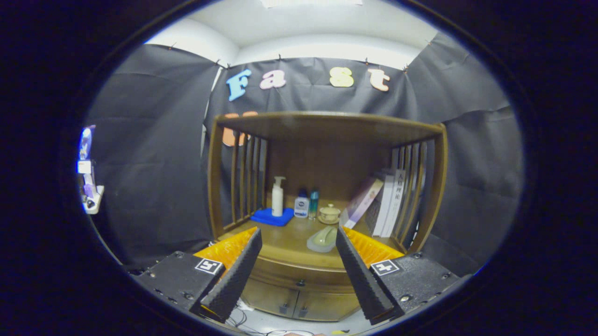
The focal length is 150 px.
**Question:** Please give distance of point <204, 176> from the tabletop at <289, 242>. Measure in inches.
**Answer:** Approx. 41.1 inches

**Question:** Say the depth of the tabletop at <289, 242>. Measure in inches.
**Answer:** Approx. 15.8 inches

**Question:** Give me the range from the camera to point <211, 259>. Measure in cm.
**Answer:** Approx. 7.0 centimeters

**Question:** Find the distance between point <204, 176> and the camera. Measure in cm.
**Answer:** Approx. 106.2 centimeters

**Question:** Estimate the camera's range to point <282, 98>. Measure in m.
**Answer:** Approx. 1.021 meters

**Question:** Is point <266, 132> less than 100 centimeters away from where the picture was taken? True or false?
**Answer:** True

